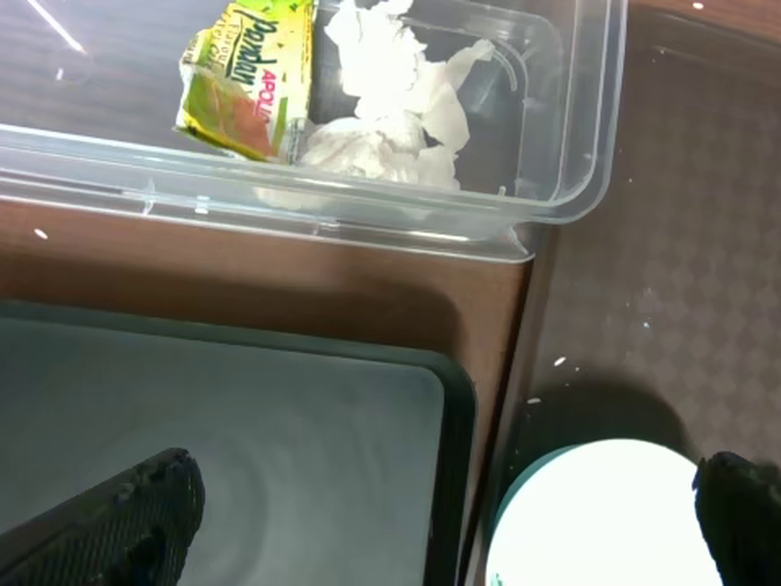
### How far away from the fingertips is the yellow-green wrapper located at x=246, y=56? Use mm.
241 mm

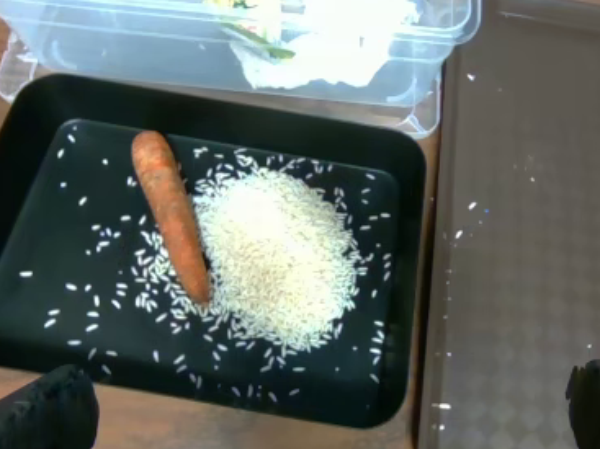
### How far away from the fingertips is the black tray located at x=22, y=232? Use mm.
316 mm

